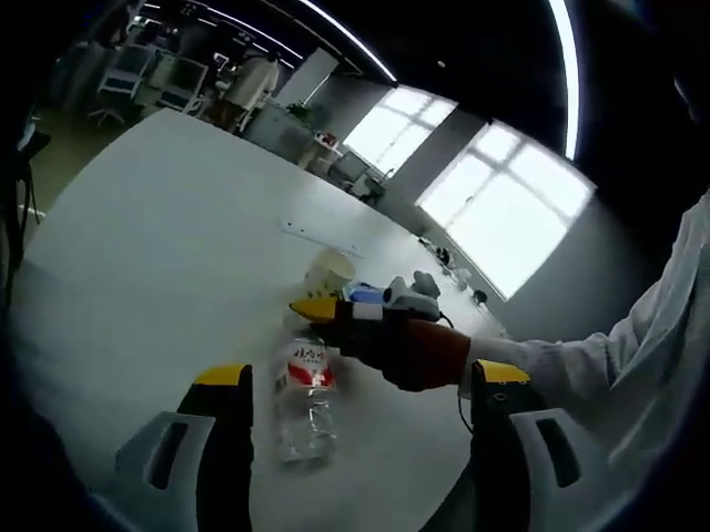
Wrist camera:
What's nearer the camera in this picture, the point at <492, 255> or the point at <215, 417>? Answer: Between the point at <492, 255> and the point at <215, 417>, the one more in the foreground is the point at <215, 417>.
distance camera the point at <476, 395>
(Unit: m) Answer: The distance from the camera to the point at <476, 395> comes out to 0.09 m.
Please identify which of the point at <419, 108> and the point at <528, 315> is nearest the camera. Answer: The nearer to the camera, of the point at <419, 108> and the point at <528, 315>, is the point at <528, 315>.
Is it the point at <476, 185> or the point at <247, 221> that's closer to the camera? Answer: Between the point at <476, 185> and the point at <247, 221>, the one more in the foreground is the point at <247, 221>.
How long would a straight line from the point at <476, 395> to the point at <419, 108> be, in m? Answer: The point at <476, 395> and the point at <419, 108> sit about 4.39 m from each other.
